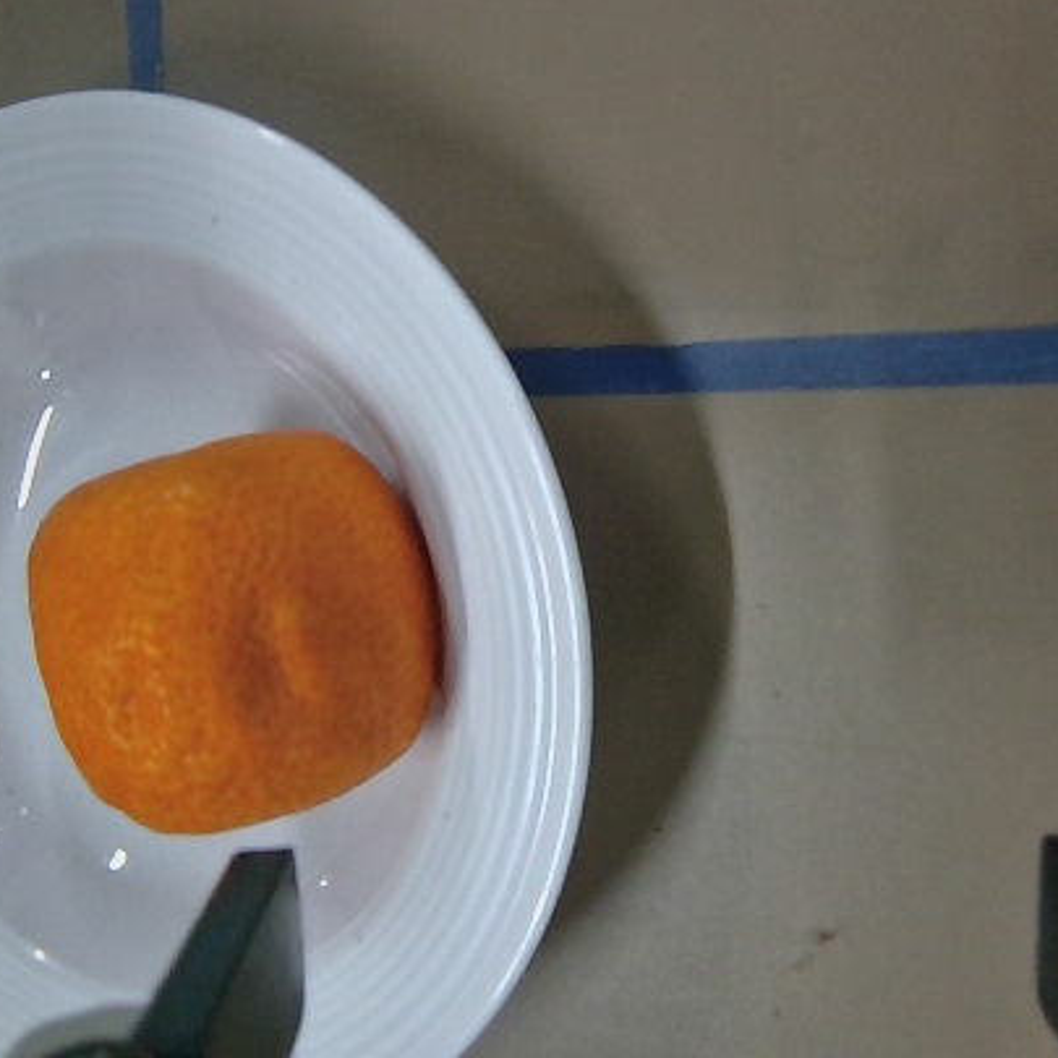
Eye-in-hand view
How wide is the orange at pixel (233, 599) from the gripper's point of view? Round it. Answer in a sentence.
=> The span of the orange at pixel (233, 599) from edge to edge is 7 cm.
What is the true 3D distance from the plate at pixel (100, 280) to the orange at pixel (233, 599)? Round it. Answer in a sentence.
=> From the plate at pixel (100, 280) to the orange at pixel (233, 599) it is 10 cm.
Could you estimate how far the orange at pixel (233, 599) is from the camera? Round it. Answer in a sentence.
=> The distance between the lens and the orange at pixel (233, 599) is 20 cm.
